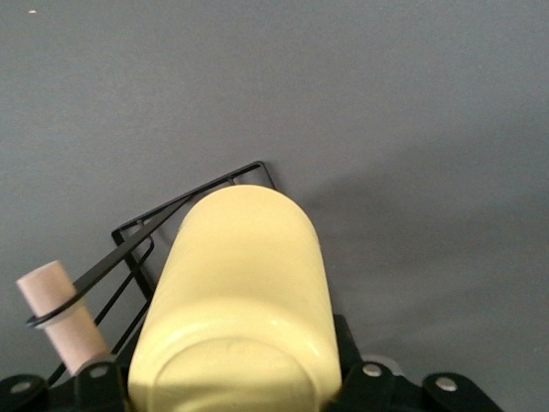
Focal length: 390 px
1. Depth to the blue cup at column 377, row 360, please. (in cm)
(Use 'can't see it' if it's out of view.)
can't see it
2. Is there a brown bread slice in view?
No.
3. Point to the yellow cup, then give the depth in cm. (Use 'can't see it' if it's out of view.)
column 240, row 290, 11 cm
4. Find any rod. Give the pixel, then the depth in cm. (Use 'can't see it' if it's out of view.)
column 62, row 310, 13 cm
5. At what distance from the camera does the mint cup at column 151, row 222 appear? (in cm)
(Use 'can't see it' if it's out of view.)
can't see it
